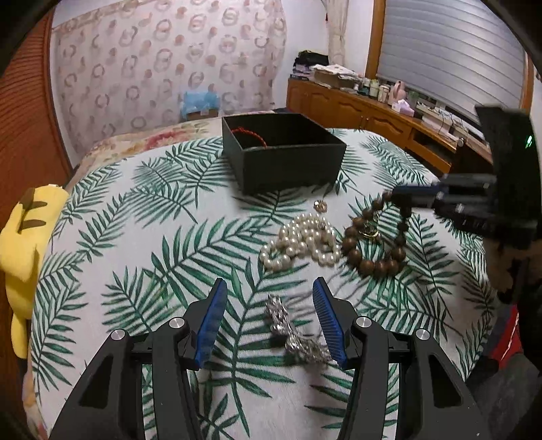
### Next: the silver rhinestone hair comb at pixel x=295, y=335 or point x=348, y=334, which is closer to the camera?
point x=348, y=334

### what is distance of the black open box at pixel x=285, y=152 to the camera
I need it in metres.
0.204m

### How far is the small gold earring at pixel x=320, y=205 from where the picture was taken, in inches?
8.7in

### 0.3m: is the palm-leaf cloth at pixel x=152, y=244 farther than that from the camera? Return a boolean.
false

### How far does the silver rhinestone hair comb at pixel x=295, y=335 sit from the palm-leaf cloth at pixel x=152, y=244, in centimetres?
14.9cm

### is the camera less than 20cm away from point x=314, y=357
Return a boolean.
true

